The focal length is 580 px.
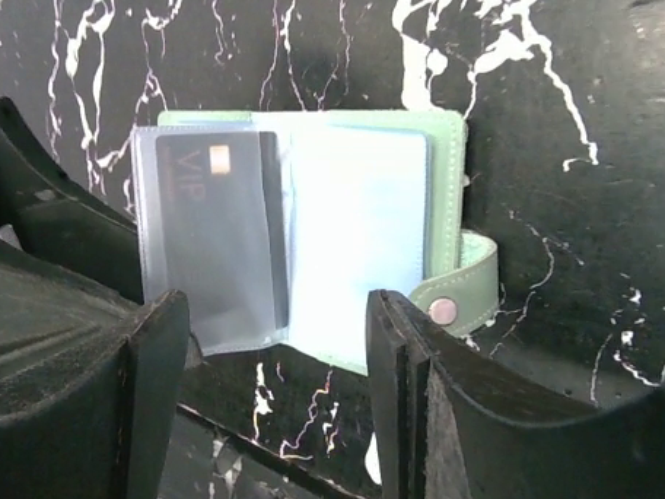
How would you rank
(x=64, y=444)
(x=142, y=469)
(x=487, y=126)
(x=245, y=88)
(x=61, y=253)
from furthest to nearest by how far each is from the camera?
(x=245, y=88) > (x=61, y=253) > (x=487, y=126) > (x=142, y=469) > (x=64, y=444)

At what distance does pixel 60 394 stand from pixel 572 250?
163 millimetres

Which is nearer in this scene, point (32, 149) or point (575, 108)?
point (575, 108)

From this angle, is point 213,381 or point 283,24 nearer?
point 283,24

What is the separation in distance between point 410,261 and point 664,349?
0.084m

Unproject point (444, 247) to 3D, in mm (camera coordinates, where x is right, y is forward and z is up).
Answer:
(39, 205, 1)

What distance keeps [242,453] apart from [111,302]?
152 millimetres

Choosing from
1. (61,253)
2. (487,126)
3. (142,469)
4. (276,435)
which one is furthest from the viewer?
(276,435)

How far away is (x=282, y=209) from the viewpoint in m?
0.242

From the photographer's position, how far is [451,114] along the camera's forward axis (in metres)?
0.200

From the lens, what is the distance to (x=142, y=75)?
29.1cm

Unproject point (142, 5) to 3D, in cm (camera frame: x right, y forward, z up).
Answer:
(-9.7, 28.3, 12.4)

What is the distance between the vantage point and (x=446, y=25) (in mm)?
200

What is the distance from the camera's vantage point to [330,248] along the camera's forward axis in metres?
0.232

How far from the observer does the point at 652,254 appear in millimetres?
177

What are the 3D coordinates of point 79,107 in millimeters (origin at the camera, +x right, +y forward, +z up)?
(-148, 325, 83)

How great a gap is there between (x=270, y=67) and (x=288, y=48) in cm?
1.2

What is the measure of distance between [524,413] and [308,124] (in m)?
0.180

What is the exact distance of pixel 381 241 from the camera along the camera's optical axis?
219 millimetres

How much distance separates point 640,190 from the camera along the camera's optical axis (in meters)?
0.176

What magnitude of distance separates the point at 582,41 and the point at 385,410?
13.2 centimetres

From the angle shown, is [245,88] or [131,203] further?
[131,203]

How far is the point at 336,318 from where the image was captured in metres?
0.236
